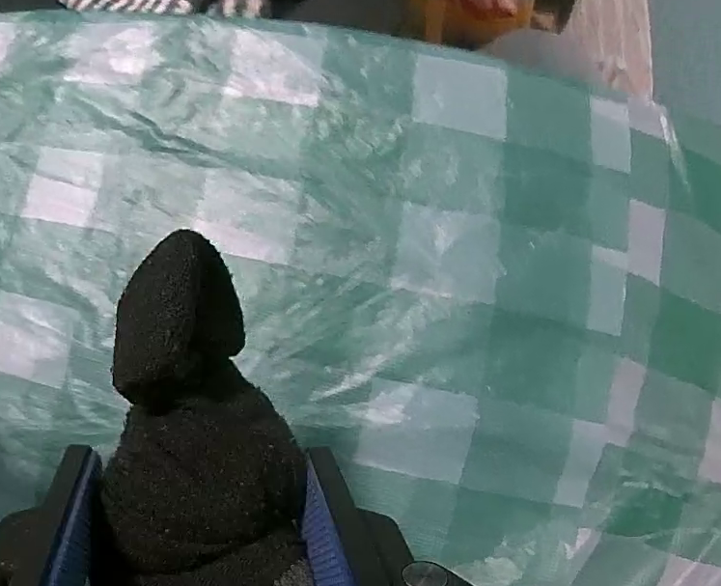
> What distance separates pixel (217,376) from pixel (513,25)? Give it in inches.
27.9 inches
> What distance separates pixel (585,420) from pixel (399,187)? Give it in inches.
4.0 inches
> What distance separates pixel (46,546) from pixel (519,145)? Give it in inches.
7.7 inches
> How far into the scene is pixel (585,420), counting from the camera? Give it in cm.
That's 19.1 centimeters.
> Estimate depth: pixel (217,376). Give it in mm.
The depth is 108 millimeters.
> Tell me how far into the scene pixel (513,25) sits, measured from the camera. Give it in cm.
Estimated at 68.1 centimeters.
